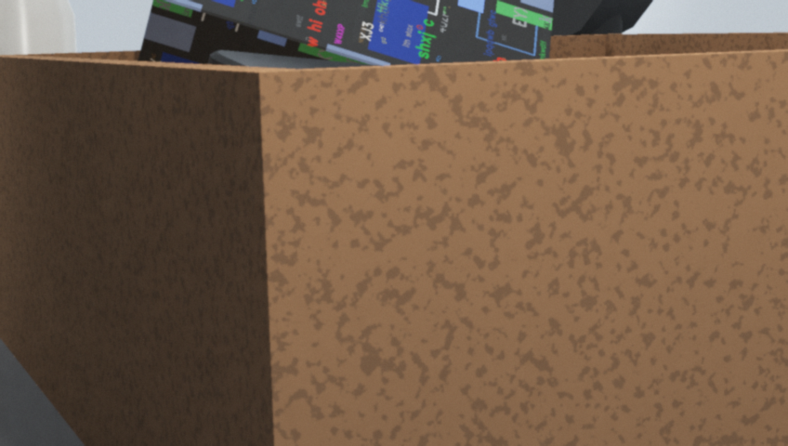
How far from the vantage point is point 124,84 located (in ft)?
1.301

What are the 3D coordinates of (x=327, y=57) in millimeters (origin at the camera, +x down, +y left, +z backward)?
(-67, 27, -637)

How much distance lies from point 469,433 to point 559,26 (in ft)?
1.894

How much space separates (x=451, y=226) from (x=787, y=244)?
7.8cm

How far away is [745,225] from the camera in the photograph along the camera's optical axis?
0.329 metres

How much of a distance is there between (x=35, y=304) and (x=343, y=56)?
0.527 ft

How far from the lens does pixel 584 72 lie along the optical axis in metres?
0.312

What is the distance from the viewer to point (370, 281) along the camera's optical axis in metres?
0.299

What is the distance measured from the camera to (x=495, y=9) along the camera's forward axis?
682 mm

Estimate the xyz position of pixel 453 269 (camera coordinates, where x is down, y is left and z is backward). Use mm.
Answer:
(9, -11, -306)

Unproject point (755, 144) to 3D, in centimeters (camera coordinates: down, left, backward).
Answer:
(-1.6, -7.5, -32.8)

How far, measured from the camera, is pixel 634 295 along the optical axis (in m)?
0.321

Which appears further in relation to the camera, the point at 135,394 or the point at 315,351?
the point at 135,394

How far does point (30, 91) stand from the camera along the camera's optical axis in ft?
1.781

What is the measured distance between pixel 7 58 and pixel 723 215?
1.120 ft

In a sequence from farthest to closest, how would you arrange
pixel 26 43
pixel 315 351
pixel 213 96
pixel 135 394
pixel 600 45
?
pixel 26 43
pixel 600 45
pixel 135 394
pixel 213 96
pixel 315 351

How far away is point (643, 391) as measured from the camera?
324mm

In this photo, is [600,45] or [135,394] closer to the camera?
[135,394]

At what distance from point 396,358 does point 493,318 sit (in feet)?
0.071

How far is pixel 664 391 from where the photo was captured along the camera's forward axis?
0.326 meters

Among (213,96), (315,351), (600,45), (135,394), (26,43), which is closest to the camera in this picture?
(315,351)
